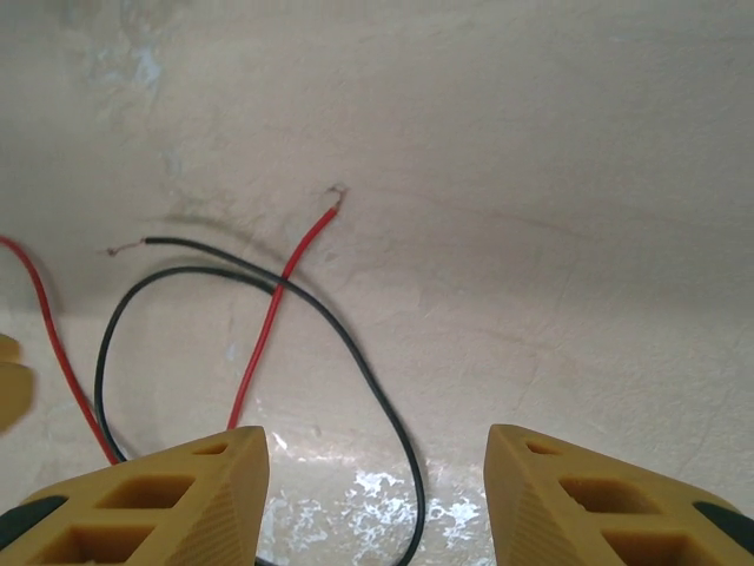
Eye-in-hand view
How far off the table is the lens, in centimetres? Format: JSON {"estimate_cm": 18.2}
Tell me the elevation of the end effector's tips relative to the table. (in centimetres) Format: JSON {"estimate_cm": 9.2}
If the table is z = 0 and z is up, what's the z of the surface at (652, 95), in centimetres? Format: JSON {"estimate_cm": 0.0}
